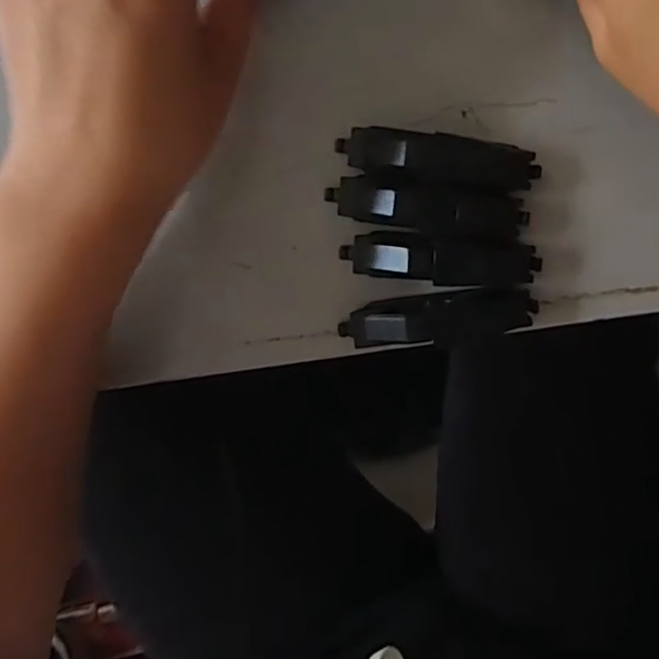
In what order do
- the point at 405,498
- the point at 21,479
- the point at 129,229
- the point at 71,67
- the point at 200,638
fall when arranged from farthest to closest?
1. the point at 405,498
2. the point at 200,638
3. the point at 21,479
4. the point at 129,229
5. the point at 71,67

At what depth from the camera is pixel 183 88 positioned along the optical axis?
20.3 cm

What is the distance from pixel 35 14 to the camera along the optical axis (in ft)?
0.625

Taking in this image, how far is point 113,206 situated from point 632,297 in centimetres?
20.6

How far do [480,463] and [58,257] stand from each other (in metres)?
0.312

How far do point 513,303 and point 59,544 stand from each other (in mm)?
196

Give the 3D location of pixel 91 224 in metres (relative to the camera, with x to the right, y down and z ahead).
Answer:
(-0.072, -0.035, 0.207)

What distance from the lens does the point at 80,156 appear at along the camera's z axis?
20.0 cm

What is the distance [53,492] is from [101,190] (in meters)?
0.117

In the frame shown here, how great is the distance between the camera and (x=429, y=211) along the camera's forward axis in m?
0.244

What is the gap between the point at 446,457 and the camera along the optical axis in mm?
449

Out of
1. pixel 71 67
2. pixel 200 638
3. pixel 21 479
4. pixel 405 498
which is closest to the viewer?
pixel 71 67

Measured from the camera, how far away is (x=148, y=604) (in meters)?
0.454

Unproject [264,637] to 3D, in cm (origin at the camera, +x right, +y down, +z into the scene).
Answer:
(-3.6, 19.2, 43.4)

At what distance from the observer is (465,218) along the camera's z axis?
246 millimetres

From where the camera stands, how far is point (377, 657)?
38.5 cm

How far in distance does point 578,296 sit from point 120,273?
0.181 m

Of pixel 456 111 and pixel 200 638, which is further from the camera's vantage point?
pixel 200 638

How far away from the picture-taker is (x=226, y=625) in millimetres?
448

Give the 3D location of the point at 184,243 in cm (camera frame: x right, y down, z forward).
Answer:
(-5.9, -3.8, 27.3)

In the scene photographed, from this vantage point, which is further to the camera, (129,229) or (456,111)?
(456,111)
